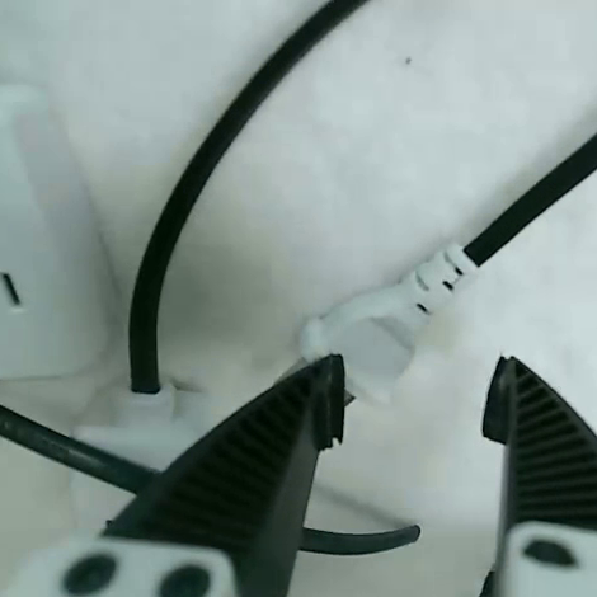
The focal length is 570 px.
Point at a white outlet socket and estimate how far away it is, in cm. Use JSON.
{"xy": [41, 297], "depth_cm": 11.0}
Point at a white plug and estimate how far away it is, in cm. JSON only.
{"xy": [375, 329], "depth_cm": 12.7}
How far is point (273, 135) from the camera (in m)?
0.105
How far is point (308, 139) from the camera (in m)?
0.106
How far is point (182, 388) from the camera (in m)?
0.137
